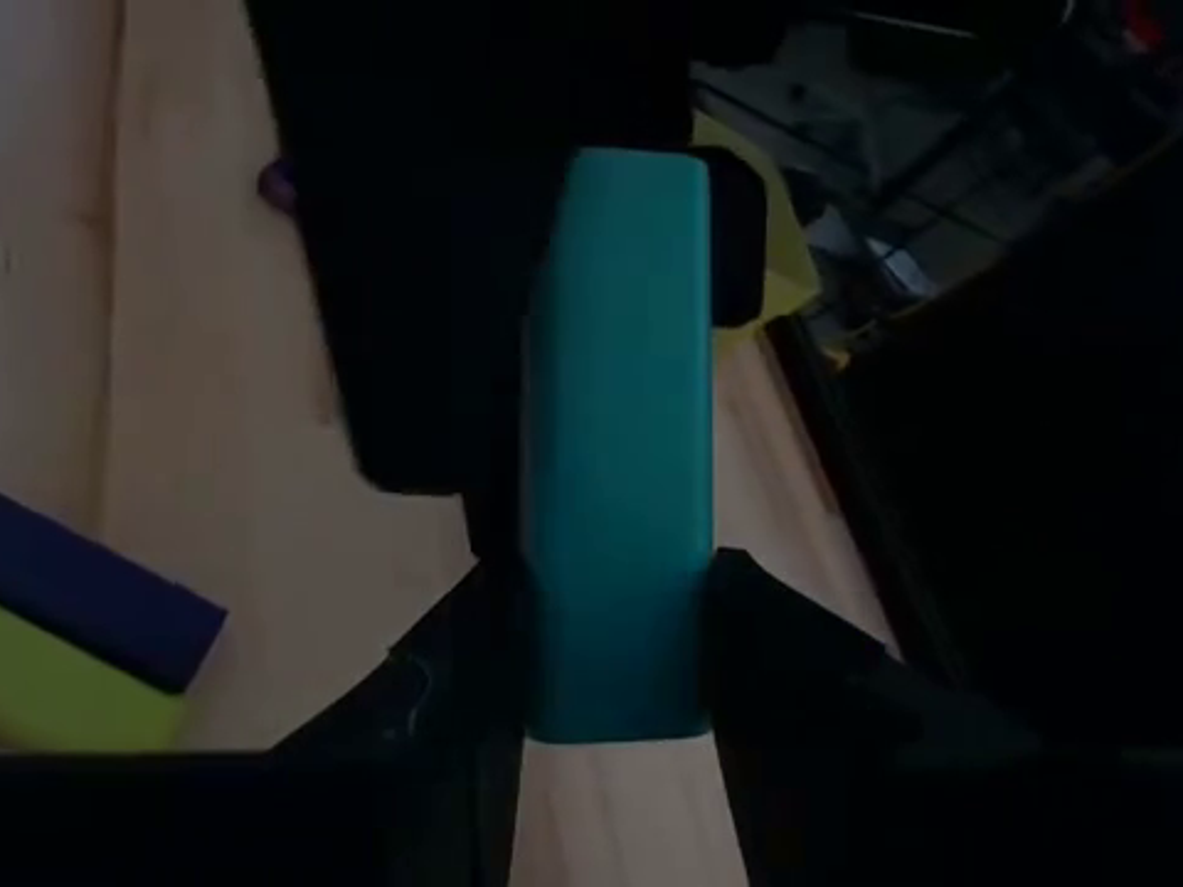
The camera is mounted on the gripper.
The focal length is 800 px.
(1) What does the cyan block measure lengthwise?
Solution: Around 2.9 in
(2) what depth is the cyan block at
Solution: Around 3.9 in
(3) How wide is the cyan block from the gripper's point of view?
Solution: Around 0.9 in
